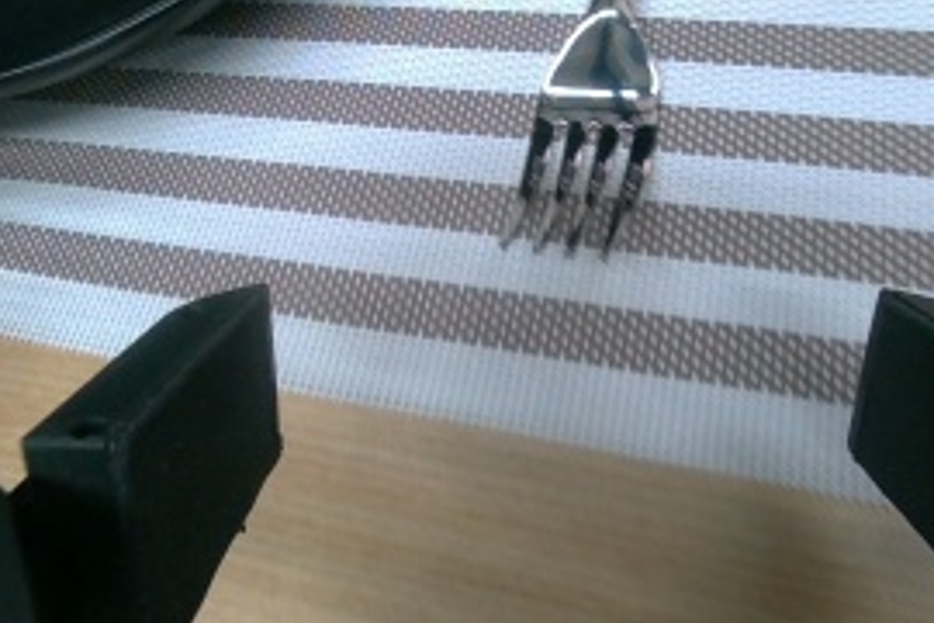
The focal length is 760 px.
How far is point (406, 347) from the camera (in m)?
0.140
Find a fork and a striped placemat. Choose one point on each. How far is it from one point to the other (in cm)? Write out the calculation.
Fork: pixel (596, 126), depth ≈ 14.6 cm
Striped placemat: pixel (285, 154), depth ≈ 16.4 cm
Difference across the image ≈ 6.5 cm
Depth difference = 16.4 - 14.6 = 1.8 cm
Straight-line distance = √(difference across the image² + depth difference²) = √(6.5² + 1.8²) = 6.7 cm
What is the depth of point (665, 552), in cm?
11.7
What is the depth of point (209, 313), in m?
0.085
